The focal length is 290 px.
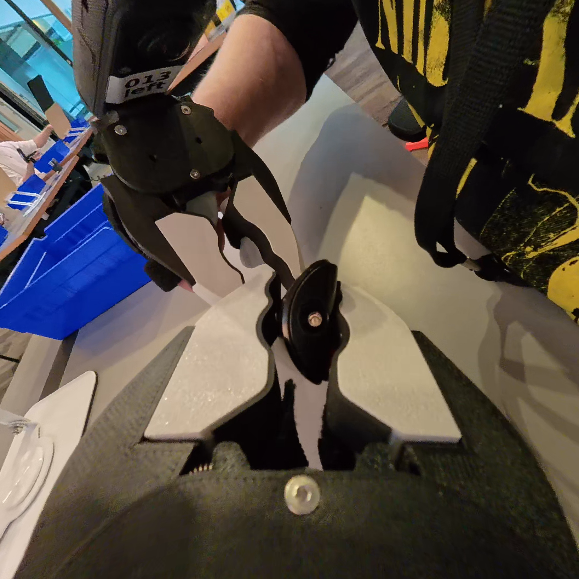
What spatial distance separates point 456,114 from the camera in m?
0.102

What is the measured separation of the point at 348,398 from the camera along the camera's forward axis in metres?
0.068

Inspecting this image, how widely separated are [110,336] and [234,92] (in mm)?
369

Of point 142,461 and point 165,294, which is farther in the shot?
point 165,294

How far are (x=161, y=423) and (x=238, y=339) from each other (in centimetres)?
3.1

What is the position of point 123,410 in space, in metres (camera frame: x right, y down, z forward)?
(-0.039, 0.029, 0.068)

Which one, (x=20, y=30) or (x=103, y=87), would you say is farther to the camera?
(x=20, y=30)

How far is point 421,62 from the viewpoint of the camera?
0.559 feet

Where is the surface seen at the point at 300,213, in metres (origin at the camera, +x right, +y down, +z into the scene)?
(0.014, -0.092, 0.349)

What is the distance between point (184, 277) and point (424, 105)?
0.188m

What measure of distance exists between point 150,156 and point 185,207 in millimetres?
32

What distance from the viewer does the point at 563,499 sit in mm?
123

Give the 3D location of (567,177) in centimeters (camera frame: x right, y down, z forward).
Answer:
(11.1, -4.4, 11.0)

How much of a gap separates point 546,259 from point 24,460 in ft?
1.811

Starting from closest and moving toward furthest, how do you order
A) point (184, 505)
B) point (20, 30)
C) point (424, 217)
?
point (184, 505) → point (424, 217) → point (20, 30)

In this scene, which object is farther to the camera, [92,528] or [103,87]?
[103,87]

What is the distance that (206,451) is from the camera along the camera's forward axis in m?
0.062

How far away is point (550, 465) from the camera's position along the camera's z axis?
0.131m

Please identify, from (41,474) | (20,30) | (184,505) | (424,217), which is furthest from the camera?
(20,30)

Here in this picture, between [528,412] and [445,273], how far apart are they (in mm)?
103

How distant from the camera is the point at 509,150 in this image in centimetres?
13.2

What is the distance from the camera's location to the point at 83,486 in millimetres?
55

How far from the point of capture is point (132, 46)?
11.7 centimetres
